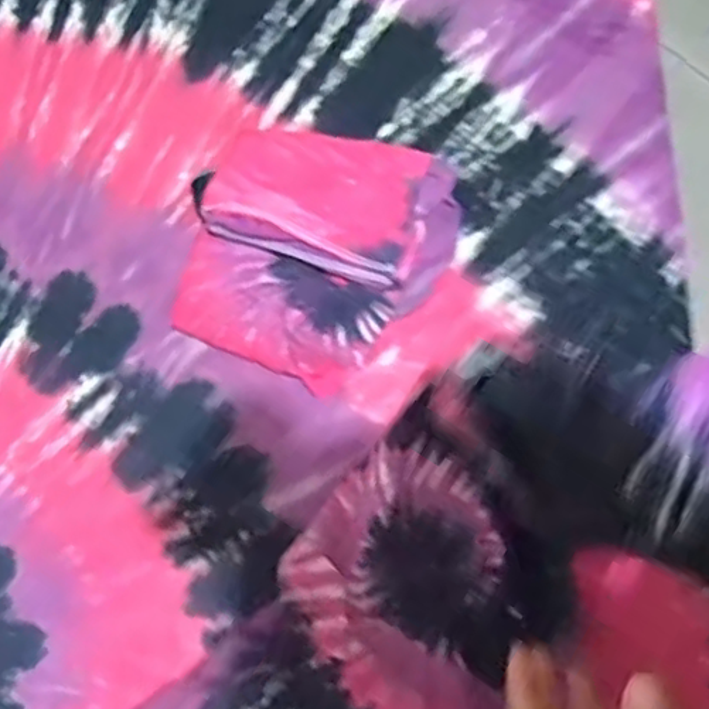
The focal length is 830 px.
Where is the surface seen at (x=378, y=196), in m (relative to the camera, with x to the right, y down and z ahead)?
(0.020, -0.137, 0.714)

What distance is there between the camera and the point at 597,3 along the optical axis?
0.83 m

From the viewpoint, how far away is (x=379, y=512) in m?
0.60

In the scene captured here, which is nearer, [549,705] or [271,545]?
[549,705]

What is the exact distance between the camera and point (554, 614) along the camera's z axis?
57.8cm

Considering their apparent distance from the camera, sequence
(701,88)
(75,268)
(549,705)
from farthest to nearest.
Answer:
1. (701,88)
2. (75,268)
3. (549,705)

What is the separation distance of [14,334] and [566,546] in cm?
48.4

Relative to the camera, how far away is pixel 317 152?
734 millimetres

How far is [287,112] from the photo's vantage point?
0.77 metres

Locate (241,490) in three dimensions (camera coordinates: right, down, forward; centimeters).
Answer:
(-9.1, 10.9, 66.4)

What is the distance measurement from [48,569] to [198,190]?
343 mm

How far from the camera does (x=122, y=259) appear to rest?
724mm

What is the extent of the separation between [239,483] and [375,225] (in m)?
0.24

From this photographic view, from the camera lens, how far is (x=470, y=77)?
0.78m

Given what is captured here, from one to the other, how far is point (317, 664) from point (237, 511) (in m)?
0.20

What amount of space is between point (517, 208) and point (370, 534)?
32.1 cm

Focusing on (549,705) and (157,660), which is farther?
(157,660)

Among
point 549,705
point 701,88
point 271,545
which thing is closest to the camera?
point 549,705

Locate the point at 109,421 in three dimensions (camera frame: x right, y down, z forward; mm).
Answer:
(-203, 55, 681)

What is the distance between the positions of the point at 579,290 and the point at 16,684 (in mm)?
545

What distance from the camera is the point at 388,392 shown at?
26.78 inches

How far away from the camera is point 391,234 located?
2.311ft

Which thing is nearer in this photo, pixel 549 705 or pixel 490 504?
pixel 549 705
